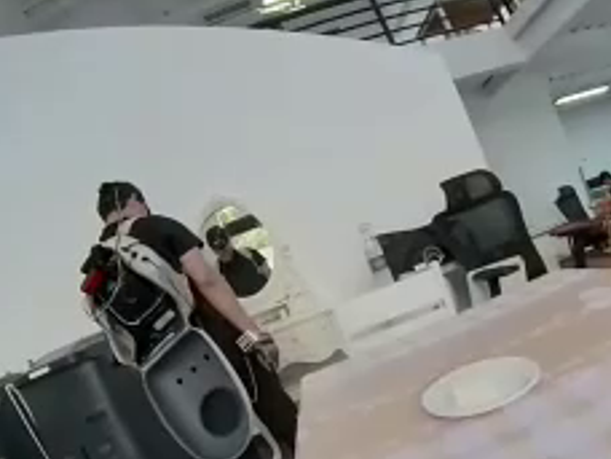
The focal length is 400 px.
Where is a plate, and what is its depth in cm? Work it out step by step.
Location: (483, 387)
Opposite edges: (422, 407), (539, 368)
Size in pixels = √((539 - 422)² + (407 - 368)²) = 123 px
Physical size ≈ 15.3 cm
Depth = focal length · physical size / size in pixels = 400 · 15.3 / 123 = 49.8 cm
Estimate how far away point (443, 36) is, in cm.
391.5
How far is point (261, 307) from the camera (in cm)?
227.9
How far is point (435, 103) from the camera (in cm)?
242.2
